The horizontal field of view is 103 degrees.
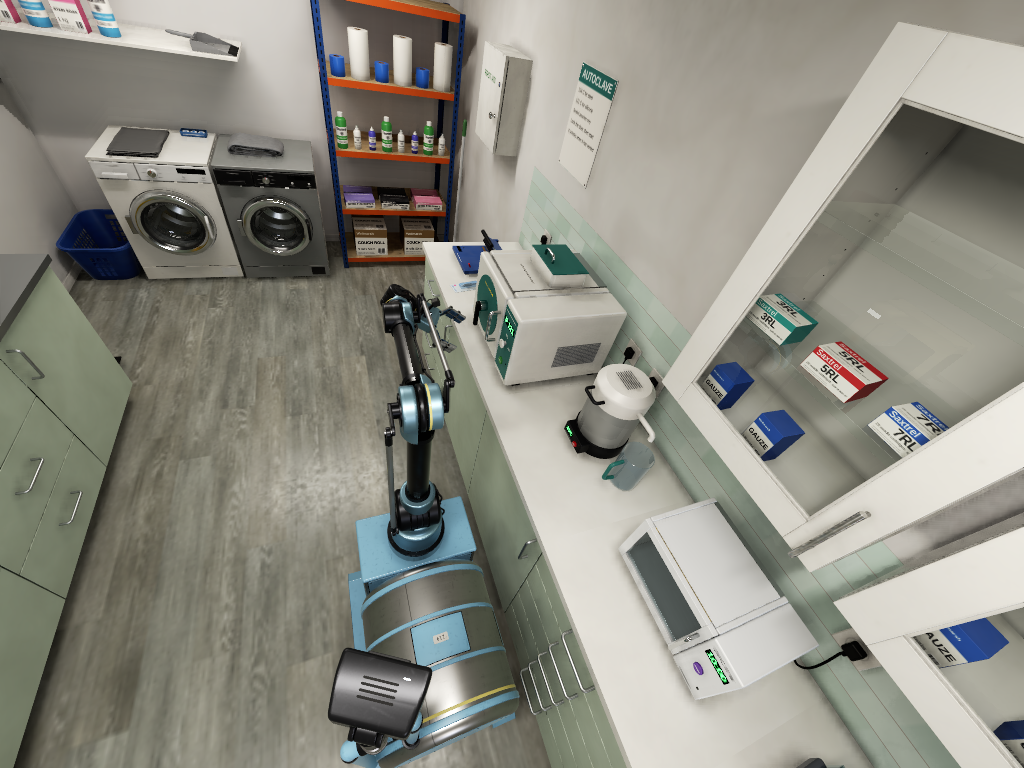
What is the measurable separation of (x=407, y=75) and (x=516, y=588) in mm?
3166

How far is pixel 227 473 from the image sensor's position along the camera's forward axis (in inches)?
83.41

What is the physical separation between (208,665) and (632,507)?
1.75 m

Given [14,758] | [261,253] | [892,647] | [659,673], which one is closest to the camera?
[892,647]

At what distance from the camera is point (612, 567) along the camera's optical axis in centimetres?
123.4

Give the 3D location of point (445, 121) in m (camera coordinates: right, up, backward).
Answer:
(-0.555, 2.190, -3.389)

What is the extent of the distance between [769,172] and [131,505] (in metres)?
2.86

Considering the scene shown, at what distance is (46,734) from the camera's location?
139.1cm

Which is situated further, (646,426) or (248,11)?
(248,11)

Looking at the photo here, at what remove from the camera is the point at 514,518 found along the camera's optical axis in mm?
1519

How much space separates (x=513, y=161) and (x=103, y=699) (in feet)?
10.07

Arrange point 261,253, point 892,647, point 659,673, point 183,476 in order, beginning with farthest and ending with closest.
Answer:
point 261,253, point 183,476, point 659,673, point 892,647

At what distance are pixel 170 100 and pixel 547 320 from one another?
10.592 ft

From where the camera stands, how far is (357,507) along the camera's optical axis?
2124 millimetres

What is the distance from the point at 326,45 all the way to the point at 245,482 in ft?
9.63

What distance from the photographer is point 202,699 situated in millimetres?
1522

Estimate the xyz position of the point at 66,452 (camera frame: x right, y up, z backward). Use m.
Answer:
(-1.838, -0.283, -1.676)

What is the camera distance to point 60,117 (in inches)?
103.38

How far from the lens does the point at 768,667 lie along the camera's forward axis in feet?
3.01

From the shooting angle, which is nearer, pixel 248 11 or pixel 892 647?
pixel 892 647

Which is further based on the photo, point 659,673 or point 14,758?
point 14,758

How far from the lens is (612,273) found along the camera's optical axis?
5.633ft

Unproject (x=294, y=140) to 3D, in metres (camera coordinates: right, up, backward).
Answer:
(-1.655, 1.853, -3.091)
